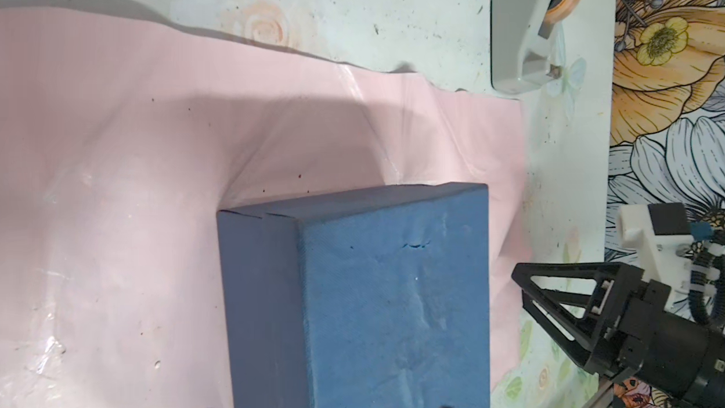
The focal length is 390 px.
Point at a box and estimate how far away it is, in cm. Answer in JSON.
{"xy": [356, 275], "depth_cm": 16.0}
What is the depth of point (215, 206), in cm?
19.8
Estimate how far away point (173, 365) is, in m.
0.189
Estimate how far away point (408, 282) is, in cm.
18.1
